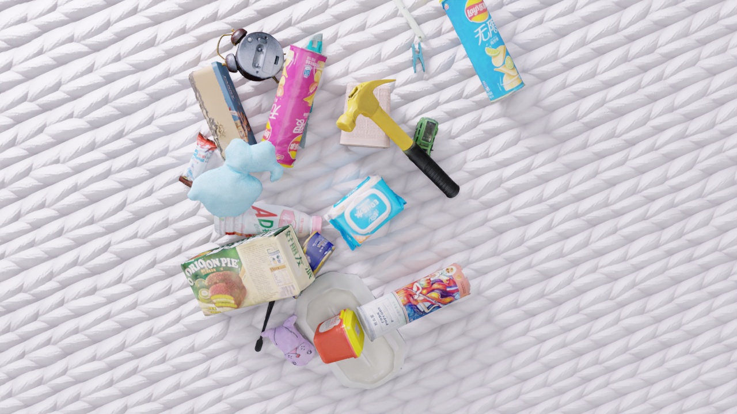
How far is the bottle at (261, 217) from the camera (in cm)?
99.9
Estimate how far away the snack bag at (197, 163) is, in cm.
99.4
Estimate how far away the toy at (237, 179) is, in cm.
92.6
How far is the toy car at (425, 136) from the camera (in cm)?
100.6
